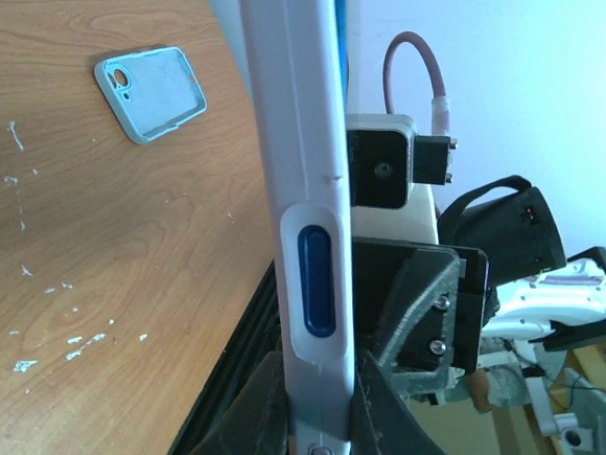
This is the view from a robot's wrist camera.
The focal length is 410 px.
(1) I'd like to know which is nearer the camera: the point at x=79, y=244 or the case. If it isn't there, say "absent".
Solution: The point at x=79, y=244.
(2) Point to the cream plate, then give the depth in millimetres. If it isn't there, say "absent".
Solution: absent
